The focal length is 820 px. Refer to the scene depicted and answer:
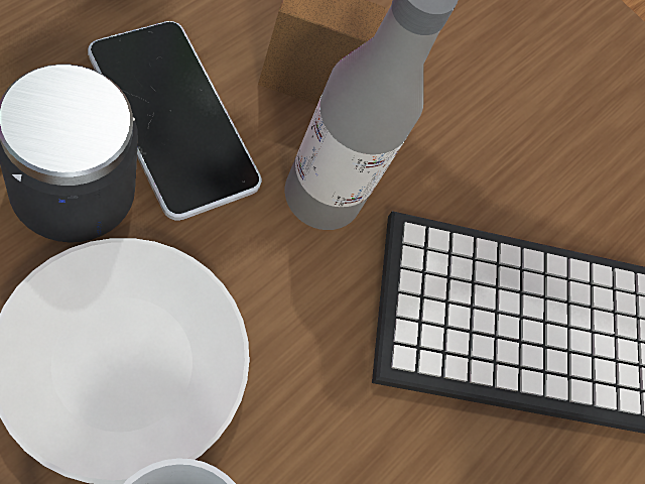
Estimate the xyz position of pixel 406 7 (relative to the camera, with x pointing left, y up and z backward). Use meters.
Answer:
(-0.042, 0.117, -0.407)

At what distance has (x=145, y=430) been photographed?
513 mm

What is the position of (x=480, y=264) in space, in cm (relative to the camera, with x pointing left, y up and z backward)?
(-11.7, -1.7, -60.3)

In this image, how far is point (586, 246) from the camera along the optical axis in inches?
25.67

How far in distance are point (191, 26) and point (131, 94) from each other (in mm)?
85

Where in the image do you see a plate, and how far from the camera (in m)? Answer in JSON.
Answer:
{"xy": [118, 359], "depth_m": 0.528}

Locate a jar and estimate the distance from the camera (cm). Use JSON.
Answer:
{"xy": [68, 151], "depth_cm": 47.5}

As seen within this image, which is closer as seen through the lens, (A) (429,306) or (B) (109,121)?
(B) (109,121)

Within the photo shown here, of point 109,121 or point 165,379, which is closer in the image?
point 109,121

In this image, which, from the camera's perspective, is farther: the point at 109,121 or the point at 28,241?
the point at 28,241

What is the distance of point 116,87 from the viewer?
1.638 ft

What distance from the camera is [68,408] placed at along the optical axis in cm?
50.9

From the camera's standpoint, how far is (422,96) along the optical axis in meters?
0.48

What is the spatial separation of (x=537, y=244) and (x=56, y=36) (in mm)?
397

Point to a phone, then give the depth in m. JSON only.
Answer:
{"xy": [177, 120], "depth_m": 0.602}

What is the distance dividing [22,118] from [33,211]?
64 millimetres

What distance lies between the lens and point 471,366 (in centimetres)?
57.0

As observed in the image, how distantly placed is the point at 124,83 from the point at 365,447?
0.31 metres

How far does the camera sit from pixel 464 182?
2.130ft

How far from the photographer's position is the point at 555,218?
656 mm
